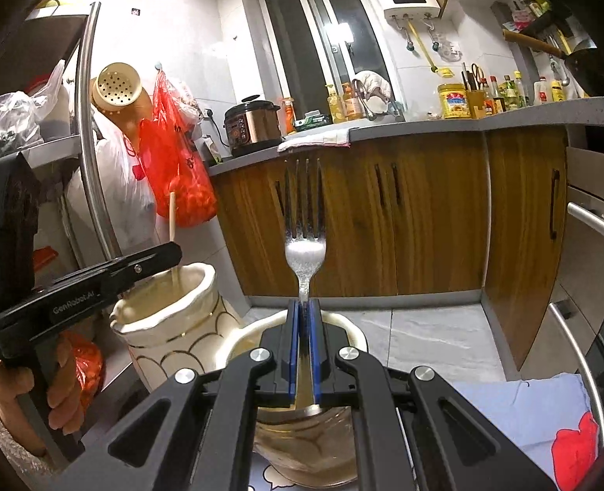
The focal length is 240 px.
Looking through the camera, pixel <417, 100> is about 105.3 centimeters away.
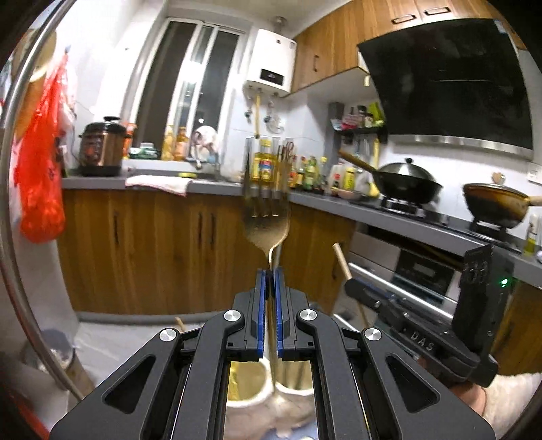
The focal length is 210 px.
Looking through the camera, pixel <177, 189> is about 81.1 centimeters away.
